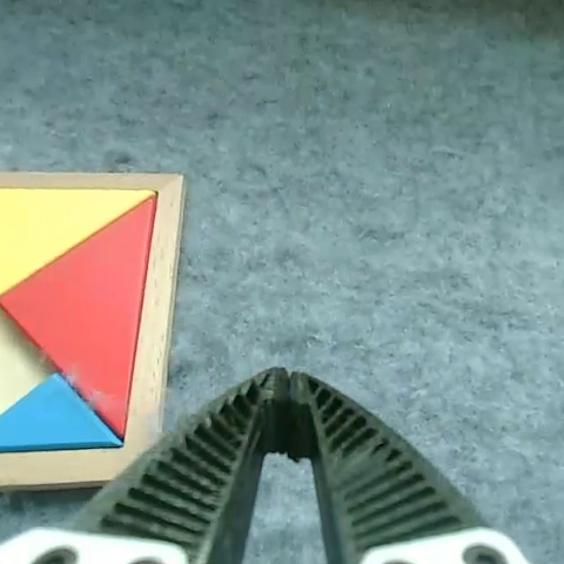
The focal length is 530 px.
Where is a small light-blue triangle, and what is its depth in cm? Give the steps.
Pixel: (52, 420)
Endpoints: (35, 386), (38, 450)
Apparent size = sqrt((38 - 35)^2 + (450 - 386)^2) = 64 px
Real size: about 2.0 cm
Distance = focal length * real size / apparent size = 530 * 2.0 / 64 = 16.6 cm
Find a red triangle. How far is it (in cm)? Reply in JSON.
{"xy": [78, 306], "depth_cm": 18.3}
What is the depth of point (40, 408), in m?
0.16
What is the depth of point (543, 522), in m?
0.17
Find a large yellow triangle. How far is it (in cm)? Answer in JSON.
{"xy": [5, 232], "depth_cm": 19.6}
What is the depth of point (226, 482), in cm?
8.9
